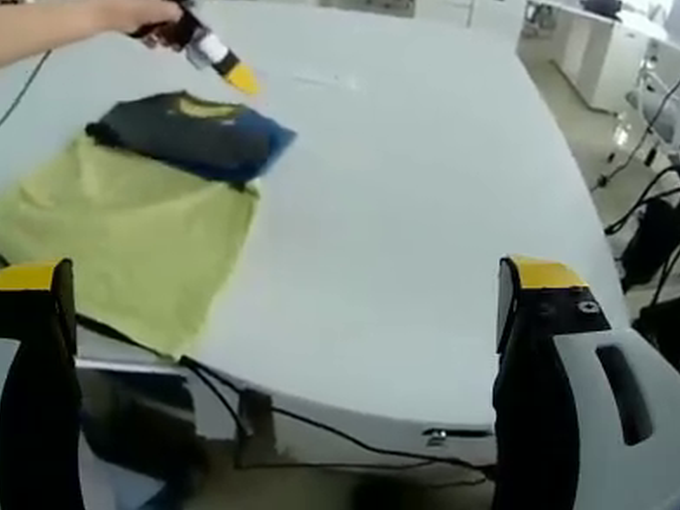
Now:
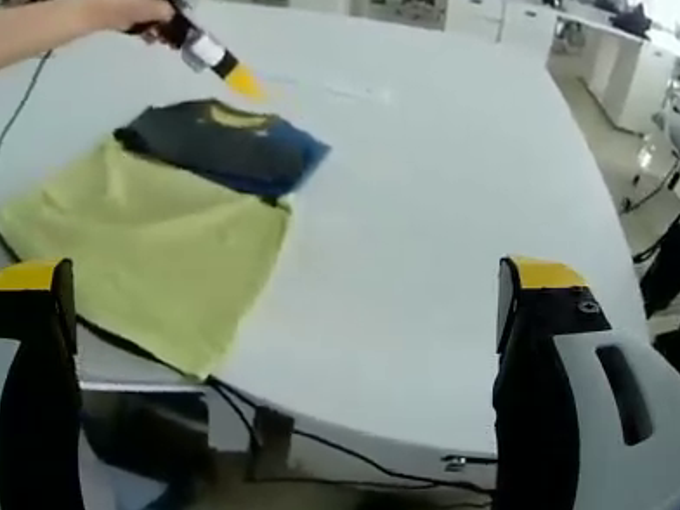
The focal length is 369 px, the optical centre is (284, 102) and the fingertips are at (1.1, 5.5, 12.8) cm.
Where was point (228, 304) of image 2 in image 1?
[199, 287]
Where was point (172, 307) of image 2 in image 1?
[148, 293]
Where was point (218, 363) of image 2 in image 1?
[192, 343]
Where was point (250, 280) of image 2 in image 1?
[219, 263]
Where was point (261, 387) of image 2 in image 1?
[237, 368]
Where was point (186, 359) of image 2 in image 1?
[161, 341]
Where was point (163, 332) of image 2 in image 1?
[140, 316]
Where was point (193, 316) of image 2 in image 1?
[168, 300]
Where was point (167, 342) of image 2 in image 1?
[144, 326]
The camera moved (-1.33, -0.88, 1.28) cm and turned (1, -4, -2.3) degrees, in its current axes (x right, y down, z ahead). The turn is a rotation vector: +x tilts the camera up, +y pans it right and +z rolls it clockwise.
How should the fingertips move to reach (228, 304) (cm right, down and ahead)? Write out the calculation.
In image 1: (199, 287)
Lens distortion: too large to triangulate
Estimated depth ≈ 31.0 cm
Right of the camera ≈ -5.3 cm
Down from the camera ≈ 19.2 cm
Offset = (right, down, depth) − fingertips = (-5.3, 19.2, 31.0) − (1.1, 5.5, 12.8) = (-6.4, 13.7, 18.2) cm
Between the fingers? no
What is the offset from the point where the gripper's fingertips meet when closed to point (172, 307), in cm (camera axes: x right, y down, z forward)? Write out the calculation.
In image 1: (148, 293)
Lens distortion: too large to triangulate
Estimated depth ≈ 30.2 cm
Right of the camera ≈ -10.7 cm
Down from the camera ≈ 19.7 cm
Offset = (right, down, depth) − fingertips = (-10.7, 19.7, 30.2) − (1.1, 5.5, 12.8) = (-11.8, 14.2, 17.4) cm
Between the fingers? no
